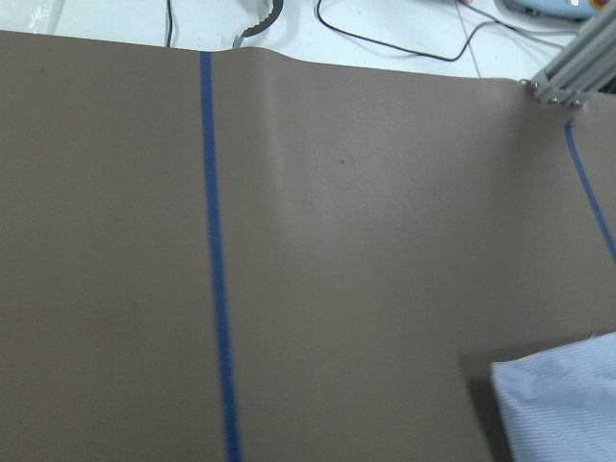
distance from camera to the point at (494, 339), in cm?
38.0
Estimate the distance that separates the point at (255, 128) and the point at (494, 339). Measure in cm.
27.9
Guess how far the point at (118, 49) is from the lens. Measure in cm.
40.7
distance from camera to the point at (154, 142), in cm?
37.8
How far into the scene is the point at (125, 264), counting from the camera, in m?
0.333
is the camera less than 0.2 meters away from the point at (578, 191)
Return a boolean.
false
